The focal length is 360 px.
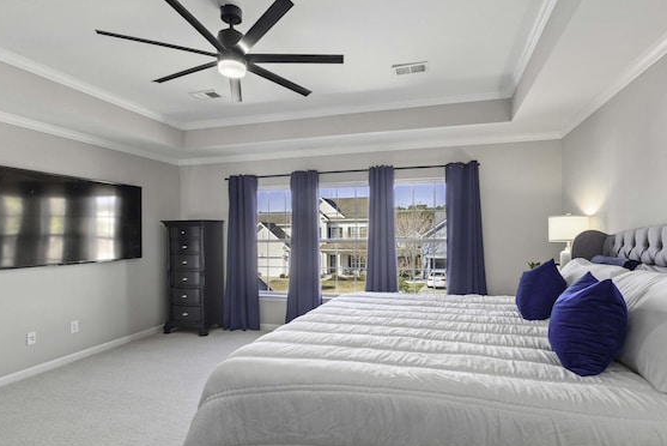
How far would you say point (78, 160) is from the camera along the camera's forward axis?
13.7 feet

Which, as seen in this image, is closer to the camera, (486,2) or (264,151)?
(486,2)

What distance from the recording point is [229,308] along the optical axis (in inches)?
202

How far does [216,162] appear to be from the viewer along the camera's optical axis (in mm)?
5443

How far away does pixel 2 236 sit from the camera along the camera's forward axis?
3.41m

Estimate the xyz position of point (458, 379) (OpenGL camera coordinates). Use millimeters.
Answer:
(468, -586, -1317)

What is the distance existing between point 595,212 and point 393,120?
7.29ft

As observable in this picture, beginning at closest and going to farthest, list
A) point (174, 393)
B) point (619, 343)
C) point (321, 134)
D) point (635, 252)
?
point (619, 343)
point (635, 252)
point (174, 393)
point (321, 134)

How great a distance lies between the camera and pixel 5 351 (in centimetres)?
344

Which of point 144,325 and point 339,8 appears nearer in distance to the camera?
point 339,8

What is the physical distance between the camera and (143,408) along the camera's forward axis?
112 inches

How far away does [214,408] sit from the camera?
4.83 ft

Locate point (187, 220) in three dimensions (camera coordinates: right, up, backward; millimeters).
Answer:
(-2067, 35, -5269)

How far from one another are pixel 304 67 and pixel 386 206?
199 centimetres

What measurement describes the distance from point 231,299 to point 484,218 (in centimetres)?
354

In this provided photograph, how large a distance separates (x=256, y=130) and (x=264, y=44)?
5.65 ft

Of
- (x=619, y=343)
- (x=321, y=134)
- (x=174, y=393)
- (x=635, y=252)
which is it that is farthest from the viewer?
(x=321, y=134)

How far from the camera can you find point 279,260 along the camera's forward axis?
5.43 metres

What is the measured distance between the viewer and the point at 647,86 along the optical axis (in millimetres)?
2393

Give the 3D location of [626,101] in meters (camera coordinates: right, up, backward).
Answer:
(2.21, 0.91, -2.65)

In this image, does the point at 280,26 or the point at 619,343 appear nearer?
the point at 619,343

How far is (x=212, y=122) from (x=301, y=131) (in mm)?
1214

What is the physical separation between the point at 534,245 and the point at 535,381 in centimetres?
334
